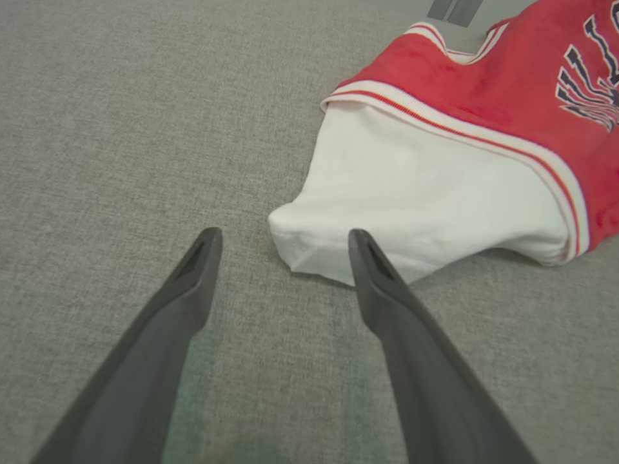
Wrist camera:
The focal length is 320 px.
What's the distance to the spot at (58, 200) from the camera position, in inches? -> 4.8in
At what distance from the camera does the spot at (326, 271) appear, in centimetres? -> 12.1cm
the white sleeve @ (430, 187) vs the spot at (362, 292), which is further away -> the white sleeve @ (430, 187)
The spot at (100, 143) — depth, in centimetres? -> 13.8cm
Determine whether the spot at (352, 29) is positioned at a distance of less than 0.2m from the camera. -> no
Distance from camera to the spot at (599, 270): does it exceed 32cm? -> no
